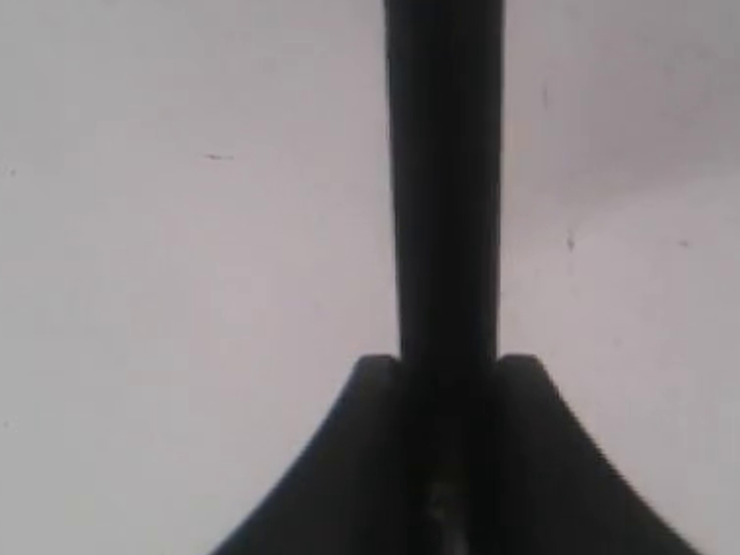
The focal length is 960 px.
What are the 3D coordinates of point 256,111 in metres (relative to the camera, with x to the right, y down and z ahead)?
(-0.018, -0.026, 0.151)

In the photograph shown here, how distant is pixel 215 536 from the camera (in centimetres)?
25.5

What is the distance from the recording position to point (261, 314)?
18.6cm

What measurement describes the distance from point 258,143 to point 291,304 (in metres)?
0.036

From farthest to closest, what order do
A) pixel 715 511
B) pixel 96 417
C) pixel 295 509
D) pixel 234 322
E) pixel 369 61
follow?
pixel 96 417 > pixel 234 322 > pixel 715 511 > pixel 369 61 > pixel 295 509

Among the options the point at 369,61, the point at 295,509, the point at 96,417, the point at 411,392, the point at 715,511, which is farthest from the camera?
the point at 96,417

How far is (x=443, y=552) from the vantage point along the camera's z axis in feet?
0.368

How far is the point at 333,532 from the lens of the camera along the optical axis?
81mm

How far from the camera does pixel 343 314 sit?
0.174 m

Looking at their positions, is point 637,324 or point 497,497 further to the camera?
point 637,324

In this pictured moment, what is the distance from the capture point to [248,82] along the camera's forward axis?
0.148 meters

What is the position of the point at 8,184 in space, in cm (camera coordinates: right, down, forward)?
(-7.2, -1.9, 19.6)

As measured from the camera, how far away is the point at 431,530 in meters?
0.112

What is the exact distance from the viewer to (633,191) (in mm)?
127

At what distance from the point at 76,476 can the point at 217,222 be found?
0.127m

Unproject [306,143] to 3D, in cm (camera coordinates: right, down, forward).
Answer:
(-1.0, -2.1, 15.1)

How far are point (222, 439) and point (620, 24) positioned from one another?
0.143 meters

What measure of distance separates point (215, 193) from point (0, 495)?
17.8cm

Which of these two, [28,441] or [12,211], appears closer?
[12,211]

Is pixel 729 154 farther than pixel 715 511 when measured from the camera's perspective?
No

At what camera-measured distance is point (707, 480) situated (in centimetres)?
16.0

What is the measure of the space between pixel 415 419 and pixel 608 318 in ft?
0.164

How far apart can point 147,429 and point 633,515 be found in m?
0.171
